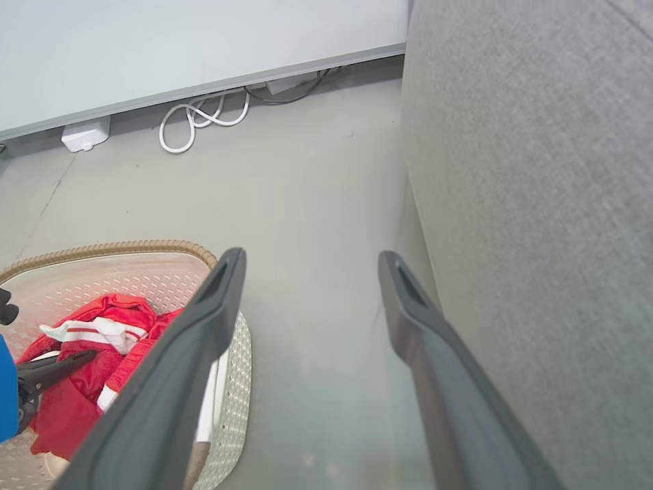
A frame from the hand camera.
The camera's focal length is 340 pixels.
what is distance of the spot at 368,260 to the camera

0.460 metres from the camera.

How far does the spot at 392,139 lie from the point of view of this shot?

I'd say 0.581 metres.

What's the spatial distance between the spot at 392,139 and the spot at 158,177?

Just about 0.439 metres.

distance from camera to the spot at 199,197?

The spot at 199,197 sits about 0.571 metres away.

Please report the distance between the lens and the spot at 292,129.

Close to 0.635 metres.

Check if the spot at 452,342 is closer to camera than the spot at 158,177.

yes

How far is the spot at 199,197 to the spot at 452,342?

The distance is about 0.567 metres.

